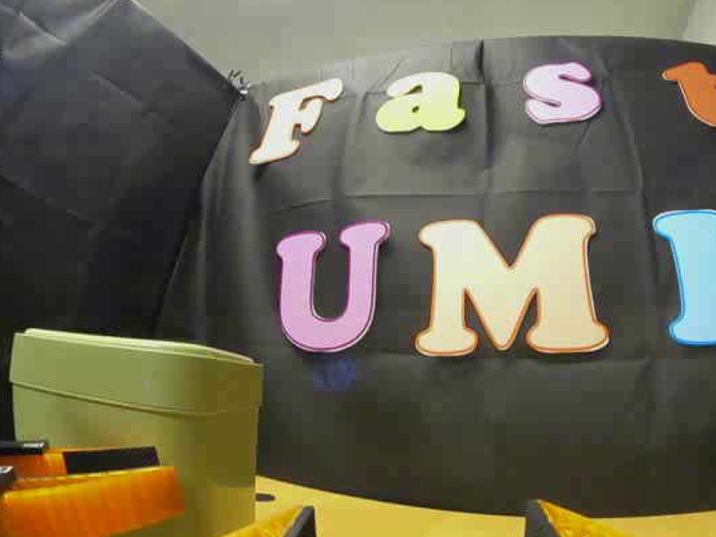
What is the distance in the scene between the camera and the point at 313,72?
1375mm

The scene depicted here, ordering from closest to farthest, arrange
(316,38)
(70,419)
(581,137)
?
(70,419) < (581,137) < (316,38)

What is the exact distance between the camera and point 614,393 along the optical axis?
62.2 cm

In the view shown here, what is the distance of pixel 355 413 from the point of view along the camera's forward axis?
0.844 meters

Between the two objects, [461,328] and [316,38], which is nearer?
[461,328]

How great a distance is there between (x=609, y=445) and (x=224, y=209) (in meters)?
1.191

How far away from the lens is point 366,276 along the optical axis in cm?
93.9

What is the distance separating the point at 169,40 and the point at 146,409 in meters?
1.569

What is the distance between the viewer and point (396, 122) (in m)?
1.100

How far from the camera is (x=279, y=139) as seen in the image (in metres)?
1.275

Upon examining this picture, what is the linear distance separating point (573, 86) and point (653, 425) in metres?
0.930

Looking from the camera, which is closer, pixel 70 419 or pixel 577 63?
pixel 70 419

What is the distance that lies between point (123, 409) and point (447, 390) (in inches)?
24.92

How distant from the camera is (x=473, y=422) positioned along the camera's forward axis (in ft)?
2.385

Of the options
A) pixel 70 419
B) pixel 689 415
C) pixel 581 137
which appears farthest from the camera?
pixel 581 137

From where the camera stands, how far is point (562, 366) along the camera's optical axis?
68.5 centimetres

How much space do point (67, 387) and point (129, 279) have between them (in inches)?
32.34

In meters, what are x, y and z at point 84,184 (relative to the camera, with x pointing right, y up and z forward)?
(-0.742, 0.280, 0.947)

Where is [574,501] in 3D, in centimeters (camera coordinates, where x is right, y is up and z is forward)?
(38.1, -47.1, 58.3)

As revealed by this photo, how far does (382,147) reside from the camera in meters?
1.076

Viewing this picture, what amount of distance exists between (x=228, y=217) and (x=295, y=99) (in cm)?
52.0

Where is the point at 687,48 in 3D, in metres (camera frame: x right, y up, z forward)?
(0.906, 0.795, 0.792)

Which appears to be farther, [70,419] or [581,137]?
[581,137]
